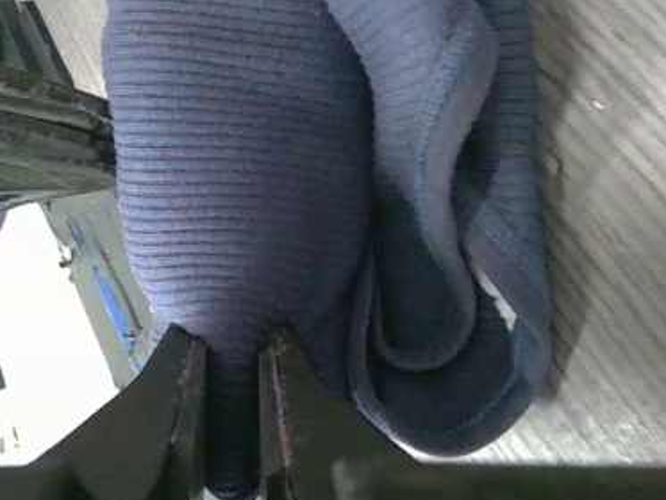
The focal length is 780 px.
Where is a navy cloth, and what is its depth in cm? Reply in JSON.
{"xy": [322, 66], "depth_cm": 12.6}
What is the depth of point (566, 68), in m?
0.11
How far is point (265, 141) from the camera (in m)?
0.12
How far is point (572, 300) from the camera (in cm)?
12.2
